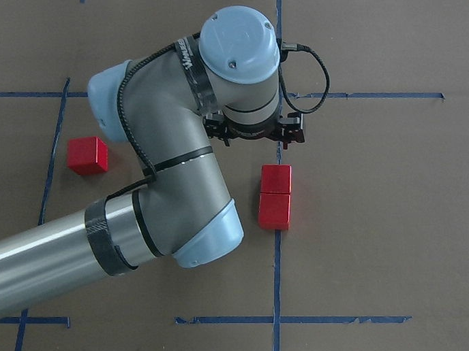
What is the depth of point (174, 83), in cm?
46.8
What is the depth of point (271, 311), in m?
0.761
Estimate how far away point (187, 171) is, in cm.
46.9
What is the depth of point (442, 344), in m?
0.743
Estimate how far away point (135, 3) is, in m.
0.969
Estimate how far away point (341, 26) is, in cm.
95.2
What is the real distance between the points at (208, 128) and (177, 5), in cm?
40.4
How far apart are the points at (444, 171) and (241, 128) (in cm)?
42.0
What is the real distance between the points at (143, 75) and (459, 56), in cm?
67.7
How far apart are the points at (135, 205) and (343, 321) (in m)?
0.432
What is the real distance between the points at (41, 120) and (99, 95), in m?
0.491
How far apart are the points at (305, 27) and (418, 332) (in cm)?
59.4
